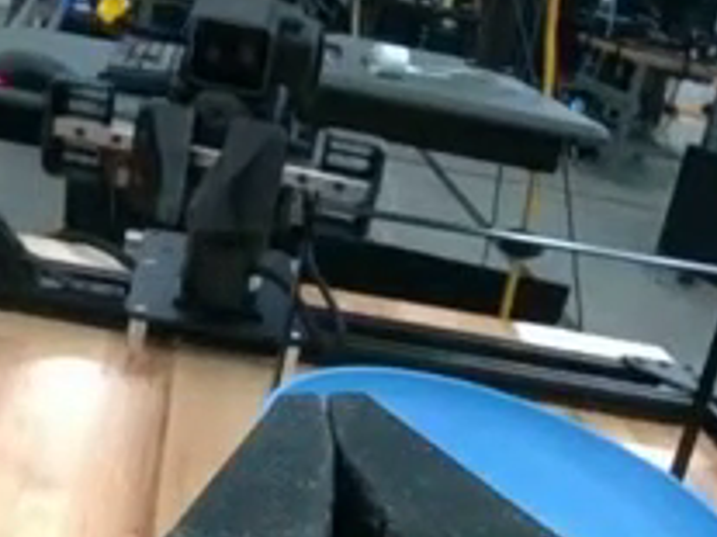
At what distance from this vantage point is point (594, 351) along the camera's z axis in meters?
0.894

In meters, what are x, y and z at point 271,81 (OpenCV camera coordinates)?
(-0.048, -0.101, 0.608)

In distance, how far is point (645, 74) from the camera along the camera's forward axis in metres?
4.926

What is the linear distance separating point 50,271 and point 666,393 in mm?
438

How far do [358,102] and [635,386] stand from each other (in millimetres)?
458

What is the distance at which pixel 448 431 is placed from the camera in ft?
1.726

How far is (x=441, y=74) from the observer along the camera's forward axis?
1.284 m

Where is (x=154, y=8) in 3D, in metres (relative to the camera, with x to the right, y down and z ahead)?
(-0.113, -0.143, 0.610)

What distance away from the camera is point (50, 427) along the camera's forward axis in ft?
1.974

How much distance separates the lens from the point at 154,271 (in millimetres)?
787

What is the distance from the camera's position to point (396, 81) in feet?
3.975

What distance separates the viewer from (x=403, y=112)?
1169 millimetres

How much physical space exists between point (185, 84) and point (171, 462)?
0.658 ft

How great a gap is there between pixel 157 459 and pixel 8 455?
0.259ft

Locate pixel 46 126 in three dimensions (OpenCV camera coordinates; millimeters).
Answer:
(-170, -77, 599)

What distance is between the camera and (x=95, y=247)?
2.751 ft
